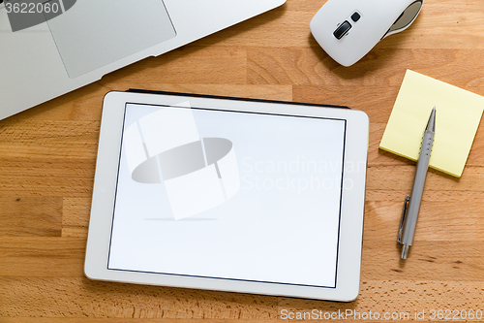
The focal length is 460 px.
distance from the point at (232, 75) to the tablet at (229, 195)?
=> 0.116m.
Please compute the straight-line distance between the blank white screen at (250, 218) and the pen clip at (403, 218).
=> 0.143m.
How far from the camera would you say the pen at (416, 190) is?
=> 0.418m.
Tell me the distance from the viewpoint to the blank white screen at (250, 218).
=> 0.403m.
